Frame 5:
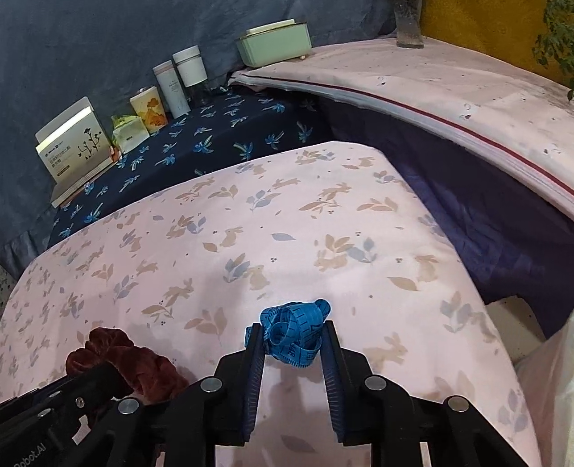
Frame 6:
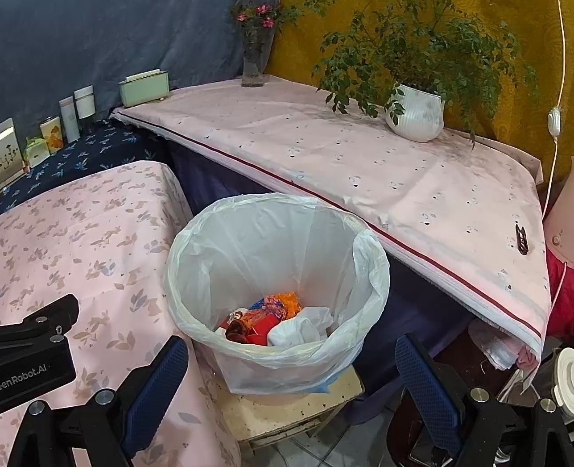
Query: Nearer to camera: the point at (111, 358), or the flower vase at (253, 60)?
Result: the point at (111, 358)
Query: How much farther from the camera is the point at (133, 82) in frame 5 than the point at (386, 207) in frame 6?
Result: 11.9in
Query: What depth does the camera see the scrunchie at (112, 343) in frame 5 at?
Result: 5.3in
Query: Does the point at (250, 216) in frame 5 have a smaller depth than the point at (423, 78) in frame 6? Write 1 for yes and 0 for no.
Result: 1
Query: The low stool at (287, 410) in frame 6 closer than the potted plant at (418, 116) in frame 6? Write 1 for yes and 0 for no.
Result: 1
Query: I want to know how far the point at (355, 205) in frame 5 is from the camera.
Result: 9.1in
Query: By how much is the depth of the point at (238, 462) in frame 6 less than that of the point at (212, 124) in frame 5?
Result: 16.3in
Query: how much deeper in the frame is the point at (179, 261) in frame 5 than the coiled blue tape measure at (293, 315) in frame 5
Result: 5.1in
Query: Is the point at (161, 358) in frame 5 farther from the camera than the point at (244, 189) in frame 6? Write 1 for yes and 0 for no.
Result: 0
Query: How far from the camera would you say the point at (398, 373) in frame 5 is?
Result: 5.1in
